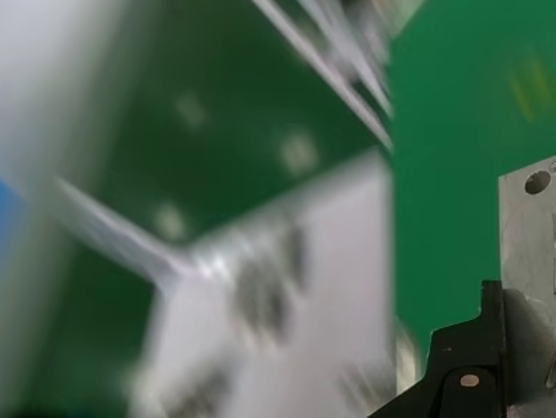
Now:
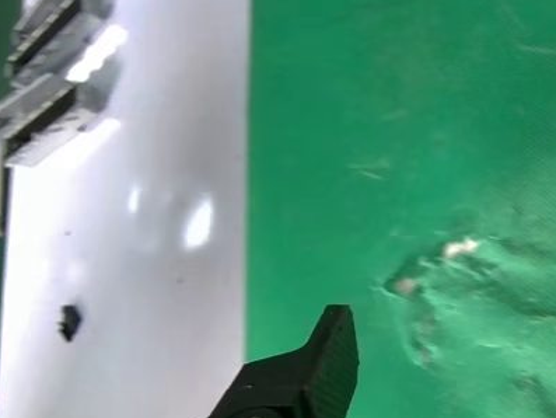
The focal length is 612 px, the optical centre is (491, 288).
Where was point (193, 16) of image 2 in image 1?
[300, 386]
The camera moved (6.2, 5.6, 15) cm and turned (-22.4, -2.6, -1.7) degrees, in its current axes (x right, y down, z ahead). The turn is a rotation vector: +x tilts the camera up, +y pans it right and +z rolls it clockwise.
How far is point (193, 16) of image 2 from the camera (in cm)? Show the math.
Match in image 1: (300, 386)
Lens distortion: small
With the camera's turn undone = (300, 386) rotated by (22.4, 2.6, 1.7) degrees = (328, 138)
Shift in x = 328 - 193 = 135 px
Pixels from centre = 328 - 491 = -163 px
Depth = (focal length · move right - pixels from centre · move ahead) / shift = (612 · 6.2 - (-163) · 15) / 135 = (3794.4 - (-2445)) / 135 = 6239.4 / 135 = 46.2 cm
